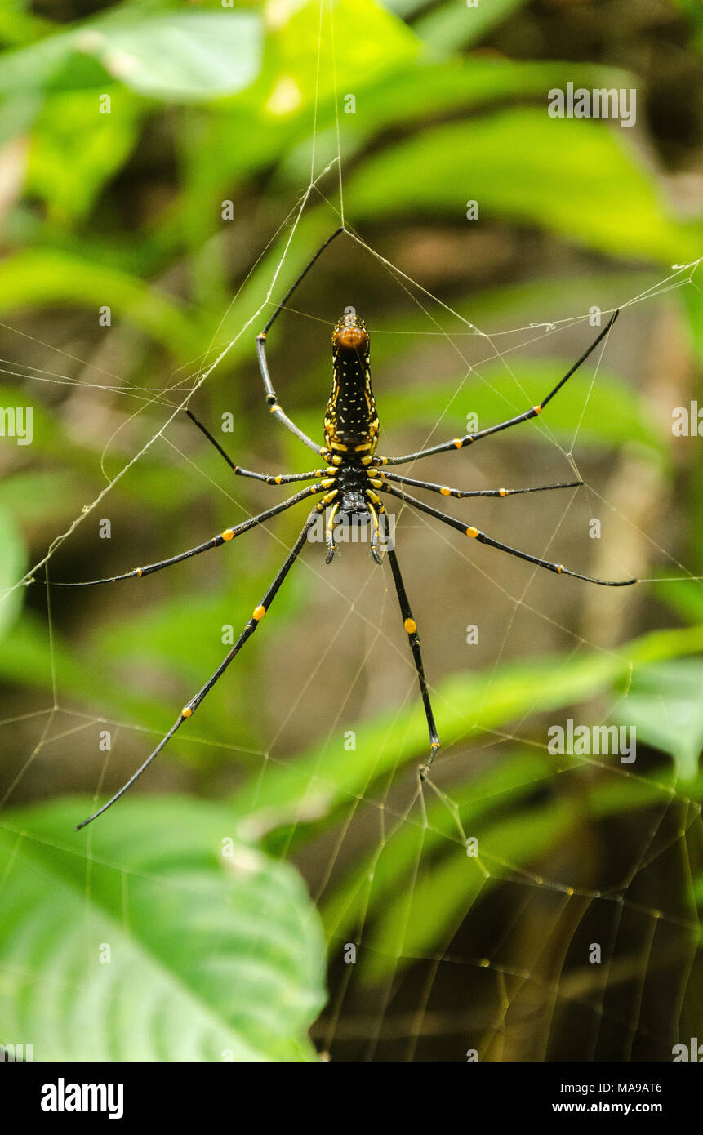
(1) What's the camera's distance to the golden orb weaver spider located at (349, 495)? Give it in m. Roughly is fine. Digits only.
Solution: 0.22
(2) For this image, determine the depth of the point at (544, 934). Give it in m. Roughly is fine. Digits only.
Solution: 0.27
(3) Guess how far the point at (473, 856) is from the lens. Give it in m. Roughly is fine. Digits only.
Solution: 0.23
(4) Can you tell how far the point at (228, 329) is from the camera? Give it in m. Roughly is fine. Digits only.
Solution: 0.22
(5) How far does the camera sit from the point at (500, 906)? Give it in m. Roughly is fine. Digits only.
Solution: 0.28
